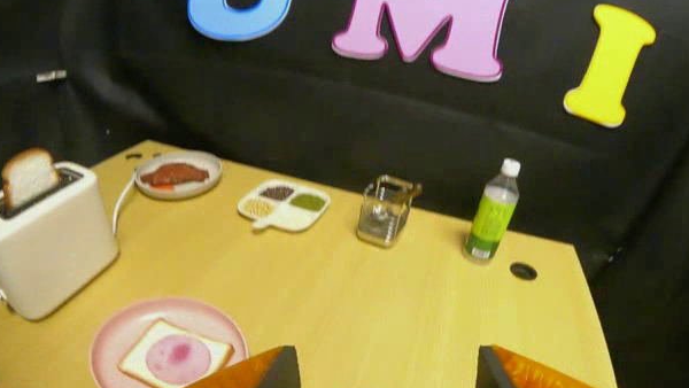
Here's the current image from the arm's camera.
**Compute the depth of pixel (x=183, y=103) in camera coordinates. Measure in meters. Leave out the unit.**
0.939

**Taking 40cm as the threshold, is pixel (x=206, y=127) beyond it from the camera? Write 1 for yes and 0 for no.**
1

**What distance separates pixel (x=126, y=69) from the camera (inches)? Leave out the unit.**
36.5

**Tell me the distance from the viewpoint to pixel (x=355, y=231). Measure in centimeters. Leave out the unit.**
70.5

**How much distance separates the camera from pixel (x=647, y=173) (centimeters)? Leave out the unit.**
70.1

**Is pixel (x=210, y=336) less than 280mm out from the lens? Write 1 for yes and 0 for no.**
0

